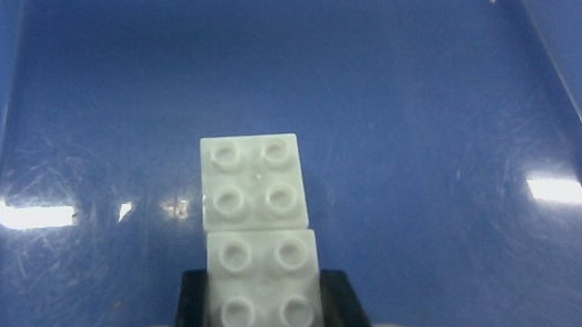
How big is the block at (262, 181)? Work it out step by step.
Actual size: about 3.1 cm
Edge pixels: (202, 185), (302, 180)
Size in the image = sqrt((302 - 202)^2 + (185 - 180)^2) = 100 px
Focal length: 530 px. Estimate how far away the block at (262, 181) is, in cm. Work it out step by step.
Distance = focal length * actual size / size in the image = 530 * 3.1 / 100 = 16.4 cm
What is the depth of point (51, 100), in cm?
20.6
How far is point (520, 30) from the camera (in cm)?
22.3
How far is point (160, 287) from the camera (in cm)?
16.9
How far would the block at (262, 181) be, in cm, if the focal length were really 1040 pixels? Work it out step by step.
Distance = focal length * actual size / size in the image = 1040 * 3.1 / 100 = 32.2 cm
